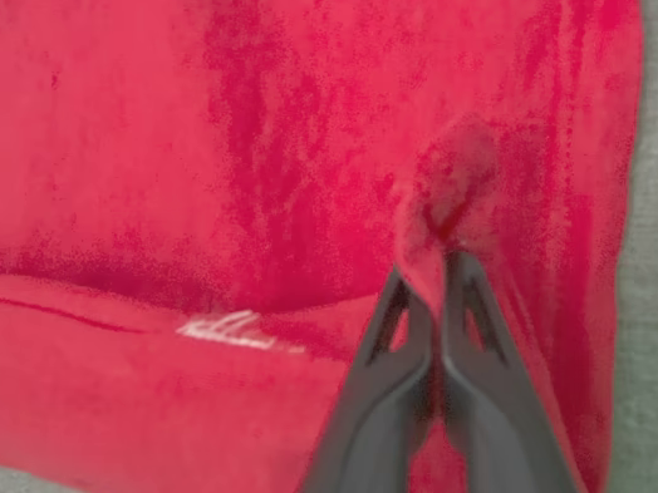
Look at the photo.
- What depth would a depth sensor at the camera report for point (525, 121)? Spell it out.
- Twelve centimetres.
- How far off is point (590, 84) from point (190, 82)? Spell it out.
- Nine centimetres.
- If I drew a straight line from point (435, 106) to point (197, 213), how long would it be? Spell it out.
- Six centimetres.
- Which is closer to the camera if you compare point (367, 73) and point (590, 84)?
- Point (590, 84).
